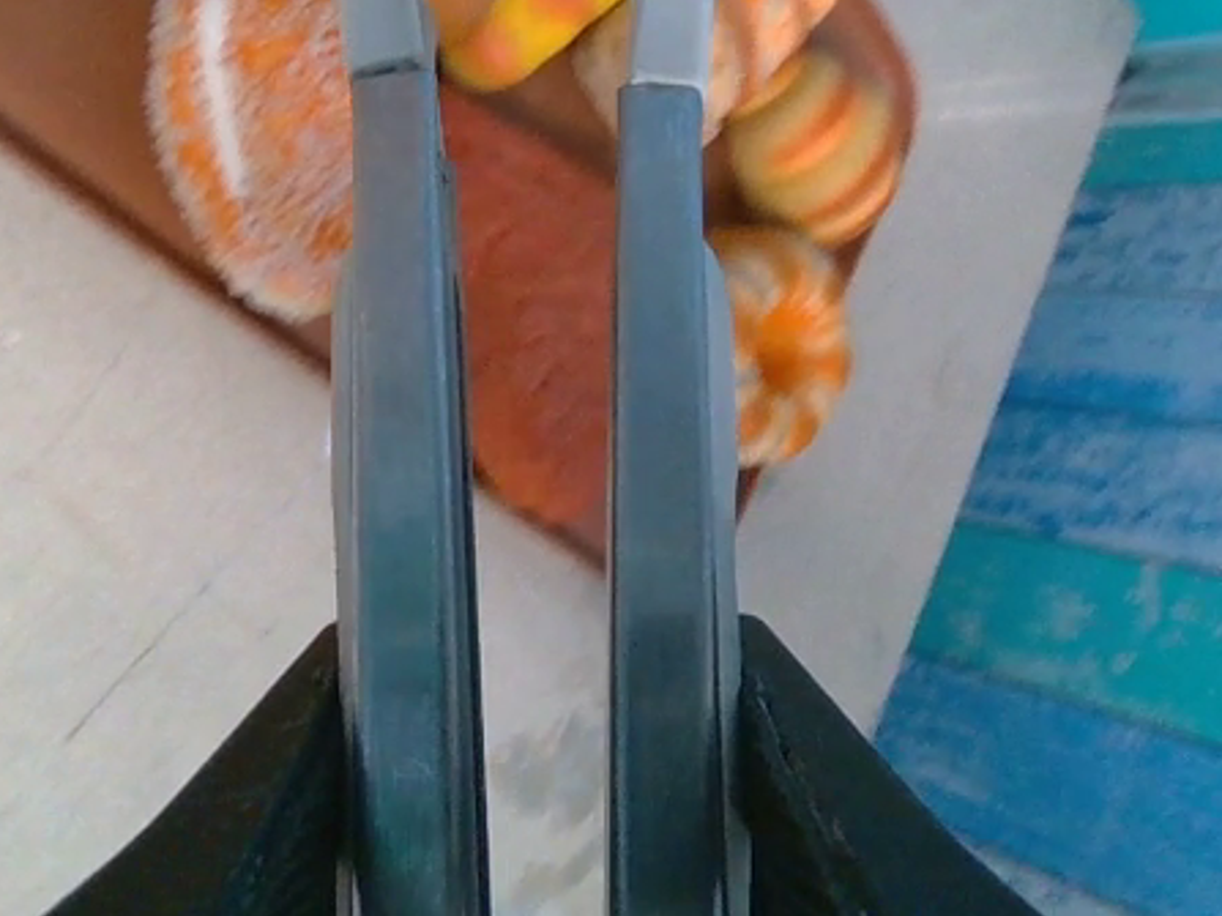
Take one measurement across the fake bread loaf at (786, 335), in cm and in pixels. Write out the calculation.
Actual span ~ 8.1 cm
Opposite edges: (771, 227), (802, 449)
Apparent span = sqrt((802 - 771)**2 + (449 - 227)**2) = 224 px
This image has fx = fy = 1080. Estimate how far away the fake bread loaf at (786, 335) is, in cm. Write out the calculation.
Distance = focal length * actual span / apparent span = 1080 * 8.1 / 224 = 39.1 cm
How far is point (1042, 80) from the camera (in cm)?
58.0
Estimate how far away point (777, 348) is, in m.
0.392
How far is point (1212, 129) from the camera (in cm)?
65.6
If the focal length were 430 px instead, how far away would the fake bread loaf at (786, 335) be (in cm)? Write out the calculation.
Distance = focal length * actual span / apparent span = 430 * 8.1 / 224 = 15.5 cm
